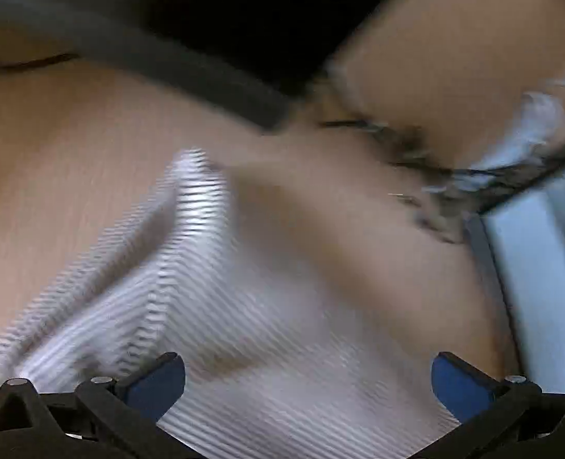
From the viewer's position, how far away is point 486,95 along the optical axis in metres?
0.360

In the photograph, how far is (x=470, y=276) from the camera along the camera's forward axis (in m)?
0.405

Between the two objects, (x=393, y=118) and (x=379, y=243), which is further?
(x=393, y=118)

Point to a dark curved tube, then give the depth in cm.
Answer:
[97, 40], 11.2 cm

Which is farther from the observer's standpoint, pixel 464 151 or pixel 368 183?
pixel 464 151

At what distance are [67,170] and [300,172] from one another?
169 mm

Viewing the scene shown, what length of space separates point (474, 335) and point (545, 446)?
1.094ft

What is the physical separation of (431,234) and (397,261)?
0.291 feet

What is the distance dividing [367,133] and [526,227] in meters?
0.211

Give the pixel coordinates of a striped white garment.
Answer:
[201, 294]

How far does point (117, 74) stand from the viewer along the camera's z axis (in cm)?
23.0

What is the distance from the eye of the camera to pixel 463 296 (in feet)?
1.219

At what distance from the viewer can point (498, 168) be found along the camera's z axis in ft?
1.409

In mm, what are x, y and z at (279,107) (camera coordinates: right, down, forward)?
(-2, -47, 147)

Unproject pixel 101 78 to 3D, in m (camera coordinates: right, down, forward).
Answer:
(-0.116, -0.099, 0.220)

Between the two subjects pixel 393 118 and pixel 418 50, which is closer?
pixel 418 50

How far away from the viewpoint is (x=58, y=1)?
3.82 inches

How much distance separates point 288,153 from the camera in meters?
0.297

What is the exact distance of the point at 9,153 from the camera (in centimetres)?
16.2
